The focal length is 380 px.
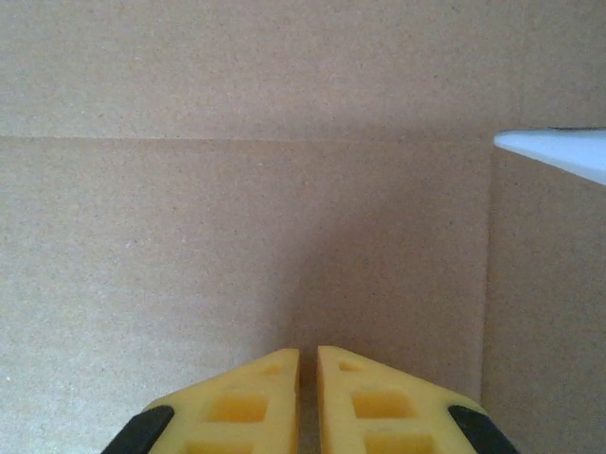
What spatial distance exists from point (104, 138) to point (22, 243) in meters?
0.041

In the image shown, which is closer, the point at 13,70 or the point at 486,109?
the point at 486,109

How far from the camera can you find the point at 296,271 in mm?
99

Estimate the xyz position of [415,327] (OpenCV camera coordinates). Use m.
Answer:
(0.028, 0.024, 0.094)

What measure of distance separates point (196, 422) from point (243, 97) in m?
0.081

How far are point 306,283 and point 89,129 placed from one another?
8.0cm

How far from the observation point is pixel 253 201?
0.335 feet

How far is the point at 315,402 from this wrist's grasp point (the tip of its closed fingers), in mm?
10

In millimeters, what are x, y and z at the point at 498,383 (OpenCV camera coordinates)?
(48, 37, 90)

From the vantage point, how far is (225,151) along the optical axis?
10.4 cm

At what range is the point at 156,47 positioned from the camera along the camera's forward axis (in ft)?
0.359

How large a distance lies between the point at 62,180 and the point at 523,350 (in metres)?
0.135

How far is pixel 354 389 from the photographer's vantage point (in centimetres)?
6.9

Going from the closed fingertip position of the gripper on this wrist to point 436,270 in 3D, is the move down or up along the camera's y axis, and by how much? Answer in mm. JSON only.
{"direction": "up", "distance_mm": 24}

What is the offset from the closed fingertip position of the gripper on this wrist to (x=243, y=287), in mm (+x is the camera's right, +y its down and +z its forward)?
(-18, -19, 8)

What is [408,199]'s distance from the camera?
9.6cm

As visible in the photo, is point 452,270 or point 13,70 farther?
point 13,70

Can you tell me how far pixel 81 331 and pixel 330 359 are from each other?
75 millimetres

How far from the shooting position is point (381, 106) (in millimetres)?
98

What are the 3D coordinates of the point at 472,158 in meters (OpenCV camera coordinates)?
(0.043, -0.018, 0.094)

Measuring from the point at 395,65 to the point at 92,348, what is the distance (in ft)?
0.379

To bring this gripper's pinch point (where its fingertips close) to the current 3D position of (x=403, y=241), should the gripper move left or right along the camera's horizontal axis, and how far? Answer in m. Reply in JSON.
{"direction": "right", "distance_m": 0.024}

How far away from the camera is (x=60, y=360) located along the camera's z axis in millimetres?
108

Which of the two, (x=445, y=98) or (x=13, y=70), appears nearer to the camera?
(x=445, y=98)

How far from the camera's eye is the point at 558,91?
0.092 m
